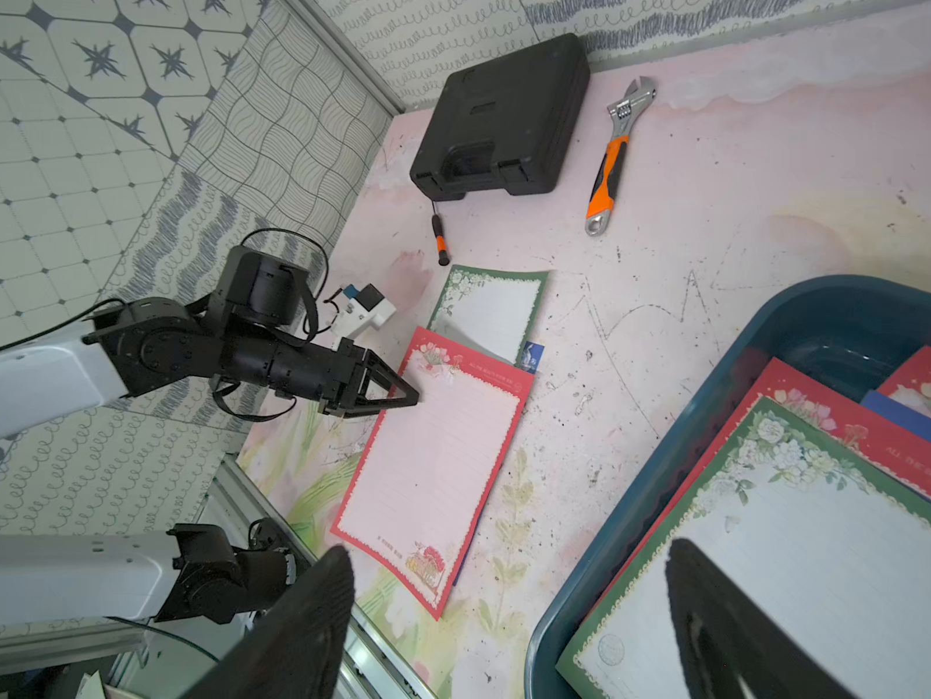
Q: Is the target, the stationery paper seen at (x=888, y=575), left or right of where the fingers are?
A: Right, as far as I can tell.
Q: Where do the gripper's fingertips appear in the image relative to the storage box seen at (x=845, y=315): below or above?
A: The gripper's fingertips appear below the storage box seen at (x=845, y=315) in the image.
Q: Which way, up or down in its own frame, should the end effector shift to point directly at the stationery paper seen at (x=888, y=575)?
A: Move down.
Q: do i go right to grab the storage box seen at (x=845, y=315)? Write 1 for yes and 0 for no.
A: 1
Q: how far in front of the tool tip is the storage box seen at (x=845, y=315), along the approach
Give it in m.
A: 0.18m in the pointing direction.
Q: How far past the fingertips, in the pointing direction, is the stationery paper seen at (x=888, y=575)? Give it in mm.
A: About 93mm.
